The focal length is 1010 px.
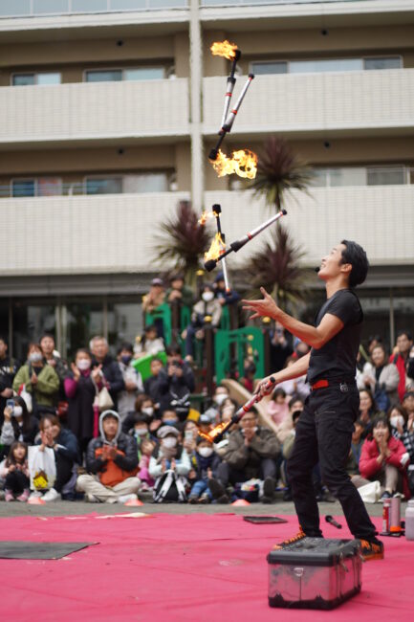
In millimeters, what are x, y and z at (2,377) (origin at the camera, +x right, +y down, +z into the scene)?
(-2430, 789, 11961)

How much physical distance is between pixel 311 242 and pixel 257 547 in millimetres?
15019

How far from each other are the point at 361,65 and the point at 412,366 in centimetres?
1241

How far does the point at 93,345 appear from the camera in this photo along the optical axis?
474 inches

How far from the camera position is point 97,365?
12.0 metres

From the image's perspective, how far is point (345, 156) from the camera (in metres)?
22.0

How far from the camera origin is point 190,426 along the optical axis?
1146 cm

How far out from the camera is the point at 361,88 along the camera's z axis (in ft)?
70.1

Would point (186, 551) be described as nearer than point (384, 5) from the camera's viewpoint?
Yes

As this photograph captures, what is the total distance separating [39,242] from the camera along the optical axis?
21.6m

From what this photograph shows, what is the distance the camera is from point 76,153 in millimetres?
22562

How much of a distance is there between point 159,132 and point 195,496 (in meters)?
12.2

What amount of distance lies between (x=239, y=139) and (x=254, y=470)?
12.2 meters

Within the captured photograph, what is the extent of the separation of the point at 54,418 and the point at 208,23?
1333cm

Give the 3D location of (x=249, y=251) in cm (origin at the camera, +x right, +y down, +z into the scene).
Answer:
(84, -119, 2008)

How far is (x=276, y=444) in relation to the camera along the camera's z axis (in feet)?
36.2

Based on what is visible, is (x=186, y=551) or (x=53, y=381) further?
(x=53, y=381)

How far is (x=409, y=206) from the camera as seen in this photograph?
68.6ft

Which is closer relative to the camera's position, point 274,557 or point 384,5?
point 274,557

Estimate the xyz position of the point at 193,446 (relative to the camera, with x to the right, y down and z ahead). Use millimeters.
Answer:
(-151, 1525, 11352)

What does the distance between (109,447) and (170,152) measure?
41.3ft

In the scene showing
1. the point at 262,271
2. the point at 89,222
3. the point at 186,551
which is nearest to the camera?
the point at 186,551

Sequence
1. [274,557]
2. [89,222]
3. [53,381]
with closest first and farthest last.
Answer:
1. [274,557]
2. [53,381]
3. [89,222]
